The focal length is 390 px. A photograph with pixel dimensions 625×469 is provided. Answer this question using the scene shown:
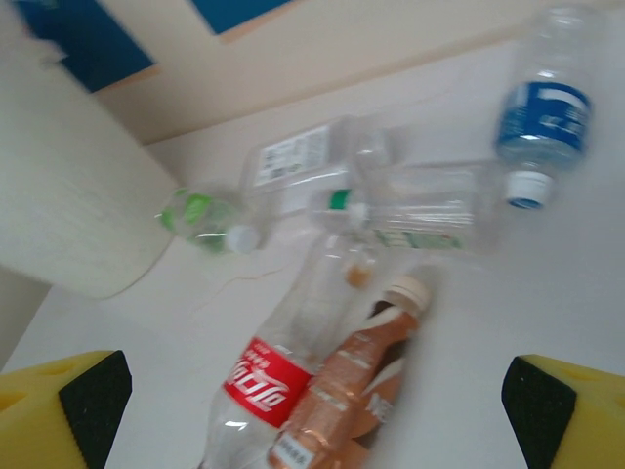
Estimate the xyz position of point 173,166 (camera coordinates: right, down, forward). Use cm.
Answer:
(-23.4, -11.6, 65.2)

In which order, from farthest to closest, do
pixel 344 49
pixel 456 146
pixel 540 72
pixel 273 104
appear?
pixel 273 104 → pixel 344 49 → pixel 456 146 → pixel 540 72

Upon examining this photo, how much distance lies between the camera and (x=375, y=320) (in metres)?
0.279

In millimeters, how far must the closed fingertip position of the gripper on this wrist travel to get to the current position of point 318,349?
225

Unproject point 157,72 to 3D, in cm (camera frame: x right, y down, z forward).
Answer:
(-23.8, -25.2, 59.4)

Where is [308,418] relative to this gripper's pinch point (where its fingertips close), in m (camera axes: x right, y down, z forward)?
(-0.003, 0.084, 0.150)

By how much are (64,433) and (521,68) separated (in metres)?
0.364

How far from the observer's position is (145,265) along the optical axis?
51.5 cm

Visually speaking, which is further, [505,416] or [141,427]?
[141,427]

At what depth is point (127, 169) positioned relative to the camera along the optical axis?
1.567 ft

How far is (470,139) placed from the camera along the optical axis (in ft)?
1.225

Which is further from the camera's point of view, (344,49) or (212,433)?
(344,49)

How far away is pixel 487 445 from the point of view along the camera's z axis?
0.239 meters

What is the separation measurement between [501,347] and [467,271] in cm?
6.4

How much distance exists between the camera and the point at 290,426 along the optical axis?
0.805 feet

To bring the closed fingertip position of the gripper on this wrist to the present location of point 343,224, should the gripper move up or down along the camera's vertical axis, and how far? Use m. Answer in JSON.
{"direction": "up", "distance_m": 0.043}

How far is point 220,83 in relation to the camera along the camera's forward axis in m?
0.583

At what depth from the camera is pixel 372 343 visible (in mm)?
265

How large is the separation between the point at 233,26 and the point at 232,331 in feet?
1.257

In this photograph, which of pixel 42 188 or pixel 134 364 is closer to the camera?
pixel 42 188

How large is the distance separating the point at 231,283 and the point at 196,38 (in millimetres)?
344

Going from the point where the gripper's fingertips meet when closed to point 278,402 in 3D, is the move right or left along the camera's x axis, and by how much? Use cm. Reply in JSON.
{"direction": "left", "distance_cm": 2.4}

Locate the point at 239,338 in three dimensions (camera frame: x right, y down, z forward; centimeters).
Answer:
(-7.1, 10.4, 38.3)

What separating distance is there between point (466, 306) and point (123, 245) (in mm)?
406

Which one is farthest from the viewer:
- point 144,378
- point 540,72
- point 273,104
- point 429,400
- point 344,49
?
point 273,104

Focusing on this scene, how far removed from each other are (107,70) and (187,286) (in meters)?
0.403

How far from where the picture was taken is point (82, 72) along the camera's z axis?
63.2cm
